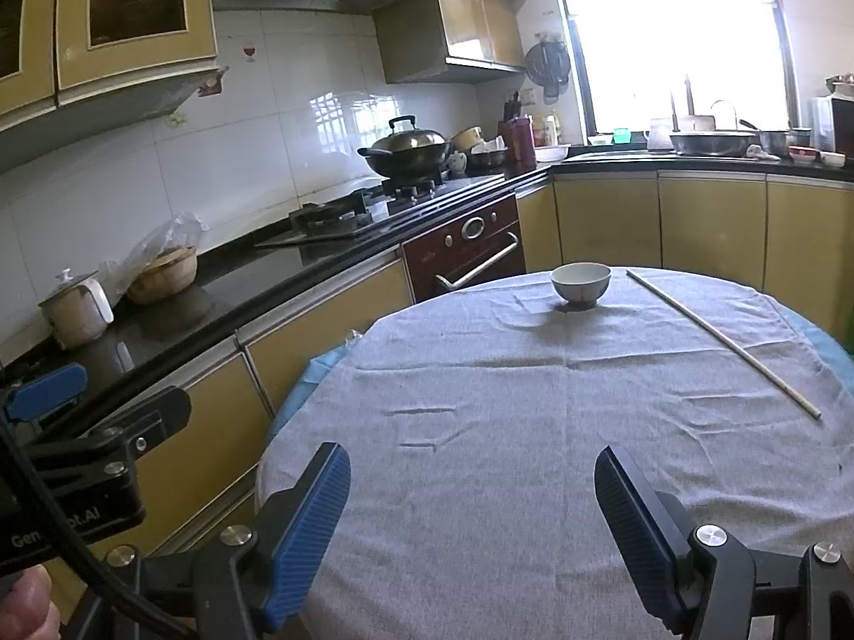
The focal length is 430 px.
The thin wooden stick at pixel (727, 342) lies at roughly 56.4 centimeters from the camera.
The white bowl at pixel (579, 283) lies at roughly 72.9 centimeters from the camera.
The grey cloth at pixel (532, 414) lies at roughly 52.0 centimeters from the camera.
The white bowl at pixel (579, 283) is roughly 9.9 centimeters across.
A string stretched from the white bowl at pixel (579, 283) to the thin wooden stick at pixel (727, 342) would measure 27.4 centimeters.
